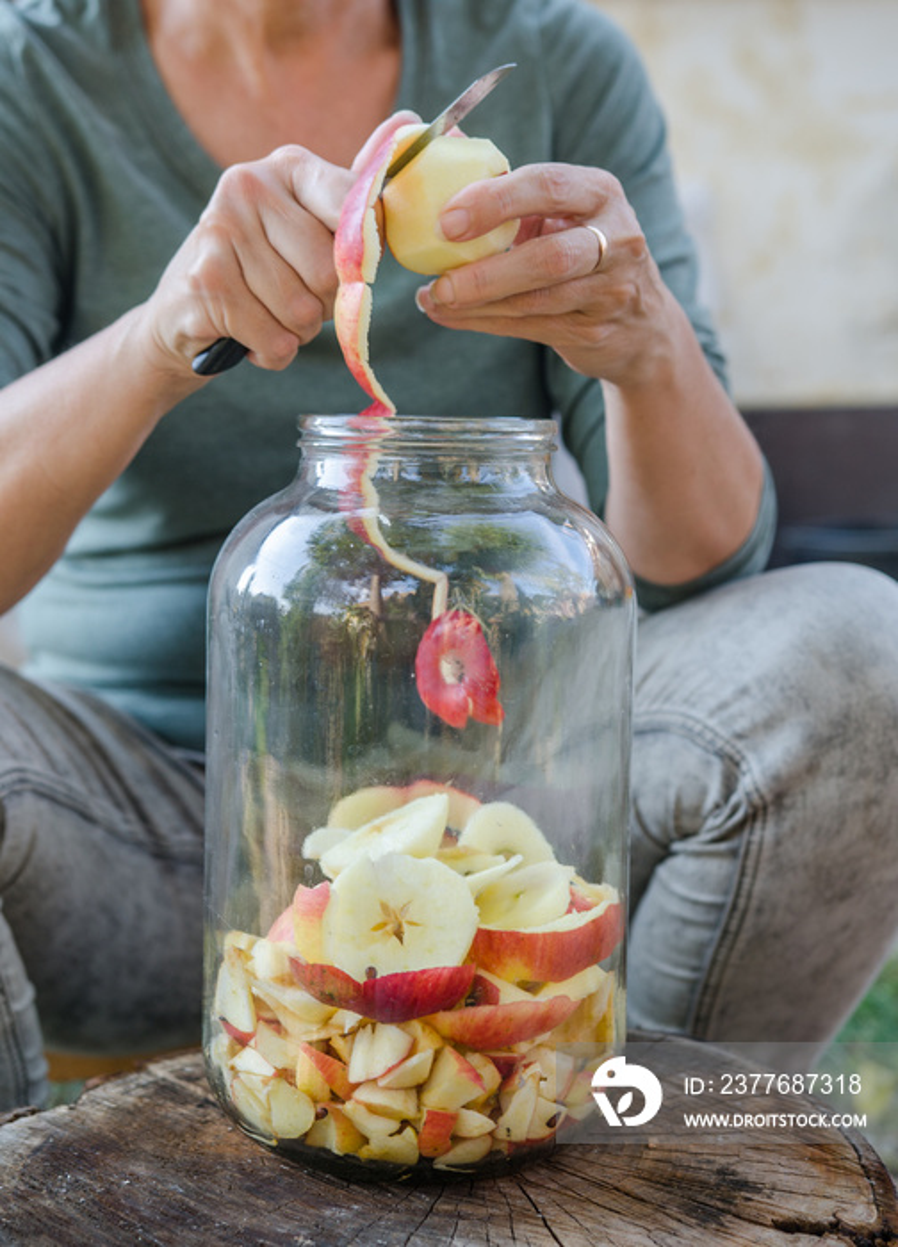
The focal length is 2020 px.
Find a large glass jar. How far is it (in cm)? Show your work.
Location: (419, 800)
Edge pixels: (403, 1169), (430, 421)
Size in the image = sqrt((430 - 403)**2 + (1169 - 421)**2) = 748 px
Actual size ~ 32.8 cm
Distance from the camera = focal length * actual size / size in the image = 2020 * 32.8 / 748 = 88.6 cm
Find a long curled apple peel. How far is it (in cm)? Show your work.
Location: (366, 462)
Edge pixels: (387, 130), (457, 724)
Size in the image = sqrt((457 - 387)**2 + (724 - 130)**2) = 598 px
Actual size ~ 26.1 cm
Distance from the camera = focal length * actual size / size in the image = 2020 * 26.1 / 598 = 88.2 cm
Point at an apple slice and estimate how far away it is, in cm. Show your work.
Location: (387, 991)
Edge pixels: (296, 978), (467, 993)
Size in the image = sqrt((467 - 296)**2 + (993 - 978)**2) = 172 px
Actual size ~ 6.9 cm
Distance from the camera = focal length * actual size / size in the image = 2020 * 6.9 / 172 = 81.0 cm
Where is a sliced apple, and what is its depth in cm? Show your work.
Location: (398, 916)
Edge pixels: (323, 927), (474, 905)
Size in the image = sqrt((474 - 323)**2 + (927 - 905)**2) = 153 px
Actual size ~ 6.2 cm
Distance from the camera = focal length * actual size / size in the image = 2020 * 6.2 / 153 = 81.9 cm
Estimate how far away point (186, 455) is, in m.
1.262
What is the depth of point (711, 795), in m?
1.102
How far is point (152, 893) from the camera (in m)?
1.176
